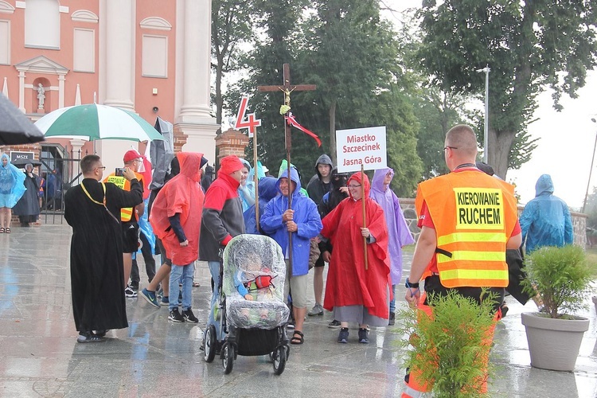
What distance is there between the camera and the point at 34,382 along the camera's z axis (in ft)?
20.8

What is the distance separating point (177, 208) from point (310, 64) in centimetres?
3870

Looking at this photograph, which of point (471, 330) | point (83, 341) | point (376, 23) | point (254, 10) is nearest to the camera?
point (471, 330)

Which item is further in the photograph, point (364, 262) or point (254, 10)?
point (254, 10)

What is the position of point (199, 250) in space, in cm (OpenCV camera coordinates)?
(-107, 55, 861)

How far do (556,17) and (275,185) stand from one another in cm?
2581

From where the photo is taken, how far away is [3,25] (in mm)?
33812

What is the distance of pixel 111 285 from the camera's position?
7.84 meters

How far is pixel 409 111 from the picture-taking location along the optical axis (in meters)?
50.5

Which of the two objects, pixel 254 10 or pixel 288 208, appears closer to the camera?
pixel 288 208

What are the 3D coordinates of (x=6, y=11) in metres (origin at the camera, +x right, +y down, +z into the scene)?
(-12.34, -7.93, 33.78)

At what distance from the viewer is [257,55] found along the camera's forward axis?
48.2 m

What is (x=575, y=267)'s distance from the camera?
715cm

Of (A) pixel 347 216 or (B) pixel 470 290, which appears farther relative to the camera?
(A) pixel 347 216

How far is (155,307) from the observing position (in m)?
10.1

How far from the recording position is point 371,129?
9.00 metres

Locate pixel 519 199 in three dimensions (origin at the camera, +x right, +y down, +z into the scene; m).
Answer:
(8.96, 0.02, 32.41)

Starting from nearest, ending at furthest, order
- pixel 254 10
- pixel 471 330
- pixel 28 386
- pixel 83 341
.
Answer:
pixel 471 330
pixel 28 386
pixel 83 341
pixel 254 10

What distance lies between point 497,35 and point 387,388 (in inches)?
1123

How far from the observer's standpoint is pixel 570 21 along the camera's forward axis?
32406 millimetres

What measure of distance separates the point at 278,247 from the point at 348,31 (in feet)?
133

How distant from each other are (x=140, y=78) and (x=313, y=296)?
2567cm

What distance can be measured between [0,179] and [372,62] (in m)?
30.9
